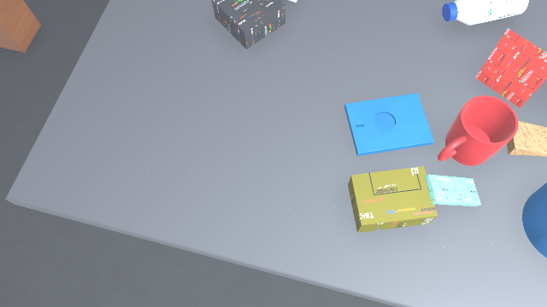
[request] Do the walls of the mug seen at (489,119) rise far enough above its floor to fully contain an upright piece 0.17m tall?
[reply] no
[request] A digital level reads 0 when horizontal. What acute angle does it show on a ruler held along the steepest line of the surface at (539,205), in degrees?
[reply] 88
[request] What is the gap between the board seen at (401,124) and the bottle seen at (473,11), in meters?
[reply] 0.15
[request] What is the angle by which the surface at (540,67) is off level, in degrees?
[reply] 90
